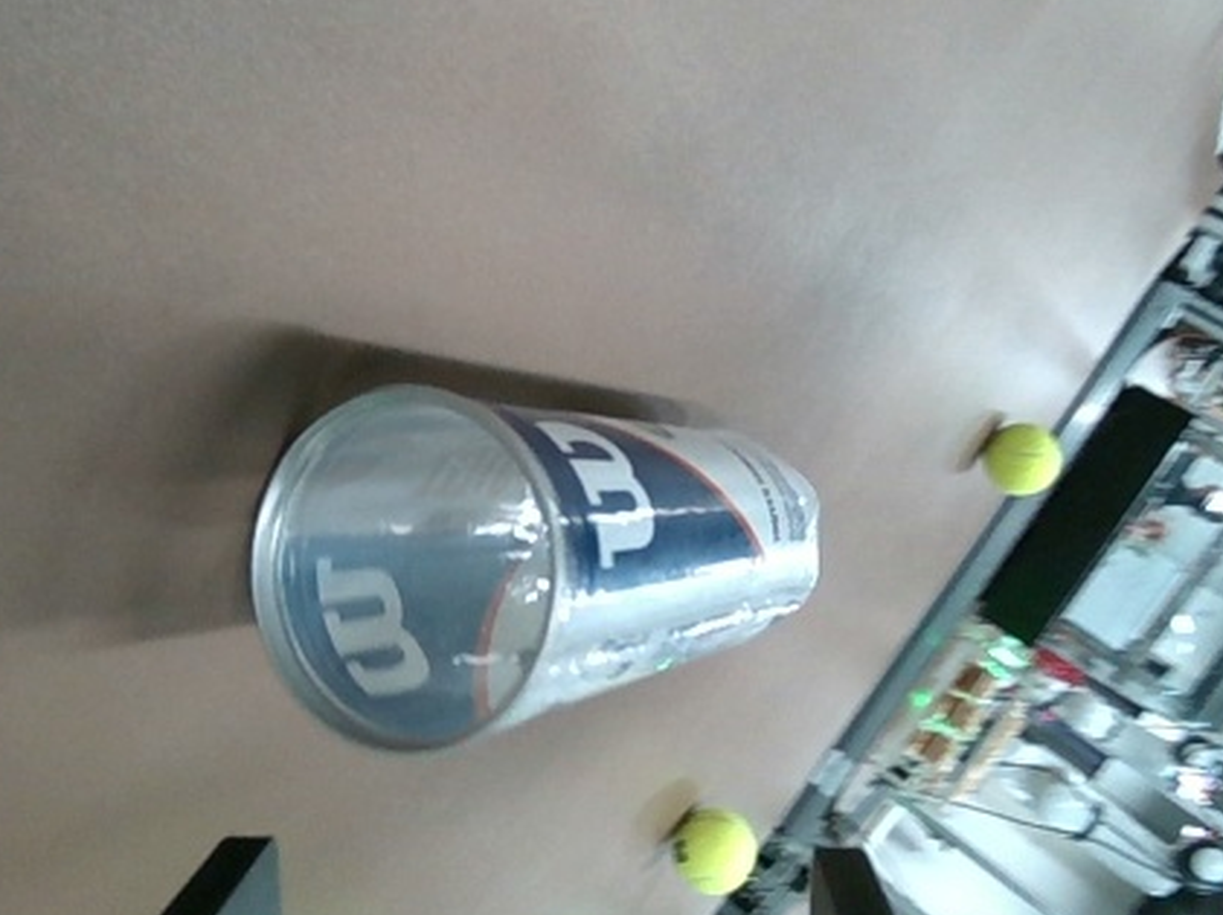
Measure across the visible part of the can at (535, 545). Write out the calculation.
Real span ≈ 7.1 cm
Edges: (509, 727), (556, 411)
Span in pixels = √((556 - 509)² + (727 - 411)²) = 319 px
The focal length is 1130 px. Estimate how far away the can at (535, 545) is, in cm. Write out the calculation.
Depth = focal length × real span / span in pixels = 1130 × 7.1 / 319 = 25.2 cm
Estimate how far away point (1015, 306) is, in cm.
79.6
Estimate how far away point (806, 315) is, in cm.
45.8
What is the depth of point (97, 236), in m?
0.175
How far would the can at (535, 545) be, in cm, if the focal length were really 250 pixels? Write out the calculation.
Depth = focal length × real span / span in pixels = 250 × 7.1 / 319 = 5.6 cm
